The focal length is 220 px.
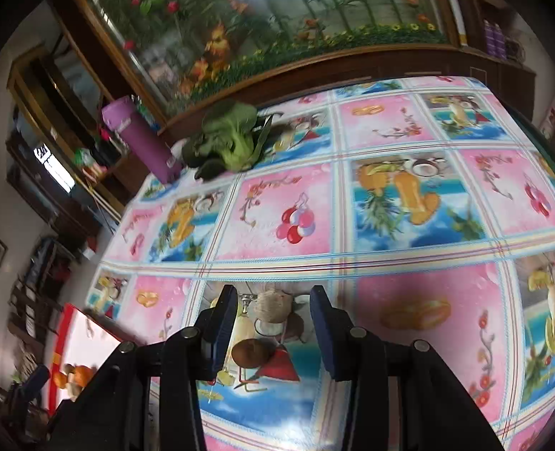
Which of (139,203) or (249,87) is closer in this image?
(139,203)

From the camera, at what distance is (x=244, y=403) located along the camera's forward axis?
120 millimetres

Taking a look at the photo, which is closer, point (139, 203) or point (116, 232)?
point (116, 232)

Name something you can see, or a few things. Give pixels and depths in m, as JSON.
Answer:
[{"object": "pale rough fruit", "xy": [274, 305], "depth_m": 0.145}, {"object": "brown round fruit", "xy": [250, 352], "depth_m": 0.127}]

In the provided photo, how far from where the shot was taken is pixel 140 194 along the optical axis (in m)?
0.424

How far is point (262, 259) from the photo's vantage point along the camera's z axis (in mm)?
198

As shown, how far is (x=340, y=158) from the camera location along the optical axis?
0.798ft

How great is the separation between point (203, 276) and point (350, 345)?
0.175 m

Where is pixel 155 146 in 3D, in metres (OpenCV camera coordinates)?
(-0.237, -0.157, 0.363)

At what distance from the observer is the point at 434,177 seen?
0.575 ft

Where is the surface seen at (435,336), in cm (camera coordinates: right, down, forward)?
(10.3, 7.0, 10.1)

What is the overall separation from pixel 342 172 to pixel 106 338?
0.368 metres

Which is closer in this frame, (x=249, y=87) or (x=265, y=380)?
(x=265, y=380)

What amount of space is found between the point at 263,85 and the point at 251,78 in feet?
0.274

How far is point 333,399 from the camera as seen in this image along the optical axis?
0.104 metres

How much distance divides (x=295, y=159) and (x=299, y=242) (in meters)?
0.132

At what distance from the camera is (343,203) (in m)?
0.201

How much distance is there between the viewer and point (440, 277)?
0.403 ft
